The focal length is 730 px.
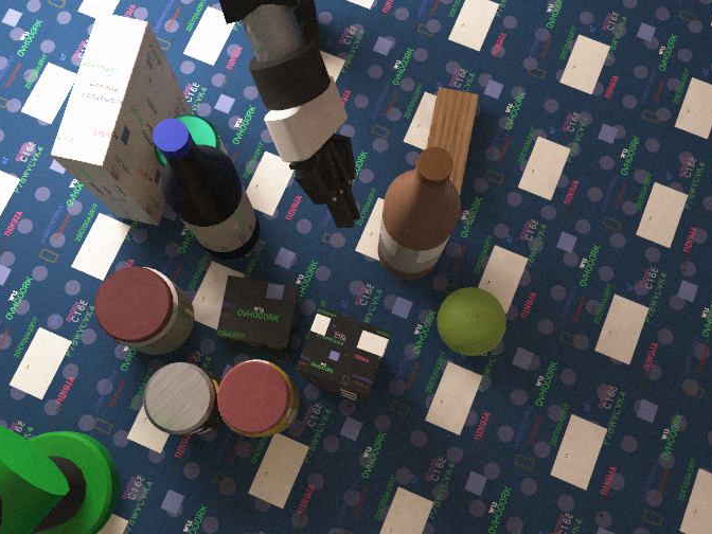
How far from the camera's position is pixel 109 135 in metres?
0.71

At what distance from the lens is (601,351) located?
88.0cm

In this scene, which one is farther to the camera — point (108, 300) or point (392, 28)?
point (392, 28)

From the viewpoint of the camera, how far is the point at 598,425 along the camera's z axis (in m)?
0.86

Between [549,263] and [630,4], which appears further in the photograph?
[630,4]

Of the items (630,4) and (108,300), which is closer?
(108,300)

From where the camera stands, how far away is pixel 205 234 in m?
0.79

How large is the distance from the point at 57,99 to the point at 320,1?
367mm

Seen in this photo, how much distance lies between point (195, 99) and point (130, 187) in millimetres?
209

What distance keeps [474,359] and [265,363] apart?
263 millimetres

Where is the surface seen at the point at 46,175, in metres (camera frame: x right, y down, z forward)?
(-0.392, -0.116, 0.925)

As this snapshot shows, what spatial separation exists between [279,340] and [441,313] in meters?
0.19

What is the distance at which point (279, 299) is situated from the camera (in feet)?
2.84

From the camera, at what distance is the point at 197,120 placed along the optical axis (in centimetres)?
82.4

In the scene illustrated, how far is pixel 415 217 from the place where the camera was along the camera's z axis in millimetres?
689

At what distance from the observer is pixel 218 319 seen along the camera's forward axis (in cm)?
88.6

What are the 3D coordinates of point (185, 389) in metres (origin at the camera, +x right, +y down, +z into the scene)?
(-0.176, 0.127, 0.759)
